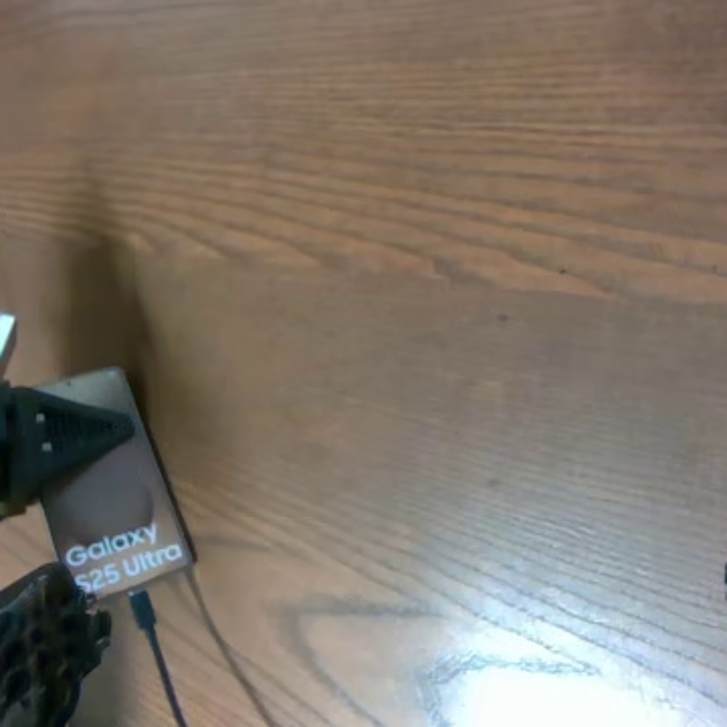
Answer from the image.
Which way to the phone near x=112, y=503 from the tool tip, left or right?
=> Left.
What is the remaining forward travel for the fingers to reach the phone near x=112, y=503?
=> Approx. 281 mm.
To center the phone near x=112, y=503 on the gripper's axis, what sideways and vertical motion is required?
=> Left: 184 mm, down: 195 mm.
